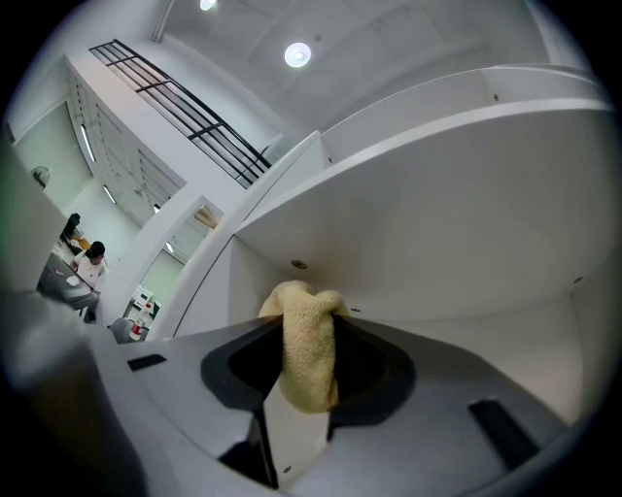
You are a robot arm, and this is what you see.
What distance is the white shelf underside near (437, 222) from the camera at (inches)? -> 2.1
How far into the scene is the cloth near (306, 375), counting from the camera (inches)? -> 2.8
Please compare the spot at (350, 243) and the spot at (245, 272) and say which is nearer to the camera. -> spot at (350, 243)
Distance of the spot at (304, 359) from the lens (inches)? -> 2.9
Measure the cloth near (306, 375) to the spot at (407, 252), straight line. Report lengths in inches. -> 3.7
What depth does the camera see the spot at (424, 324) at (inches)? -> 6.6
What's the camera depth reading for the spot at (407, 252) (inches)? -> 2.9
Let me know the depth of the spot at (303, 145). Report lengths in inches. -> 9.4
